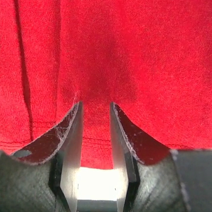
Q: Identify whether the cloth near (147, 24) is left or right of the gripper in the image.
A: right
